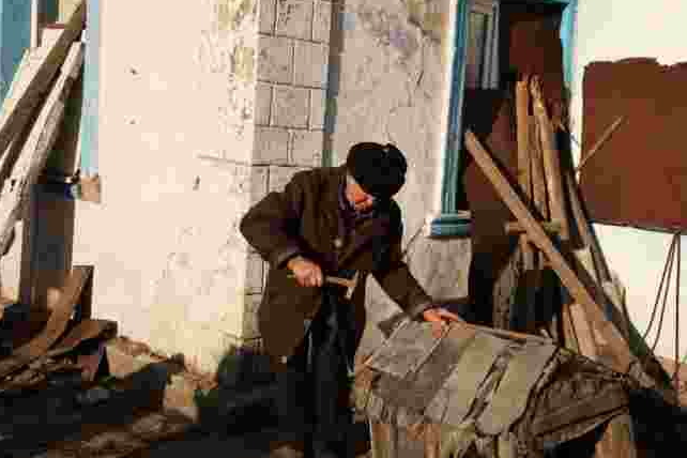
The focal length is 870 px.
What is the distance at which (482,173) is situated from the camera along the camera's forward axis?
625 cm

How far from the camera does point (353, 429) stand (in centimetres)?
519

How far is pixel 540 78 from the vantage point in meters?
6.61

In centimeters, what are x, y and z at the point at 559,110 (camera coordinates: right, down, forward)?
(167, -91, 660)

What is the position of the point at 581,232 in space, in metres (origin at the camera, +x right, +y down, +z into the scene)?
(1.79, 0.03, 6.42)

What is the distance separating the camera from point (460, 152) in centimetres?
629

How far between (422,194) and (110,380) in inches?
94.4

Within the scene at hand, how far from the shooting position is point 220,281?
5.14 meters

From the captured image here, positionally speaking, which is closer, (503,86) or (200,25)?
(200,25)

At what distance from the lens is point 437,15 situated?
5849 millimetres

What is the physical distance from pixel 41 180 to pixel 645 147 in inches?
177

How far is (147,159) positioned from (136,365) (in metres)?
1.31

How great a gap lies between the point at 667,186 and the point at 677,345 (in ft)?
3.80

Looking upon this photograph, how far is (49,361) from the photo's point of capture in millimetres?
5910

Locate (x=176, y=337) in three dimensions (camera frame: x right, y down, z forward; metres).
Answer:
(-1.04, 0.68, 5.50)

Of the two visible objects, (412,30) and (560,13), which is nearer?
(412,30)

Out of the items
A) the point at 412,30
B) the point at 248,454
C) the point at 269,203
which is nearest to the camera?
the point at 269,203

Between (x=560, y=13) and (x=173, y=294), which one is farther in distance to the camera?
(x=560, y=13)

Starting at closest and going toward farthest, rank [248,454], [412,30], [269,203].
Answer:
1. [269,203]
2. [248,454]
3. [412,30]

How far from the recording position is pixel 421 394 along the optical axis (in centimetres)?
365

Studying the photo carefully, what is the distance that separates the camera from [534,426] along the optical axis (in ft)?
11.0

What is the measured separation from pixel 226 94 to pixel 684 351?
376 centimetres

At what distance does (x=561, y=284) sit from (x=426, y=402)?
121 inches
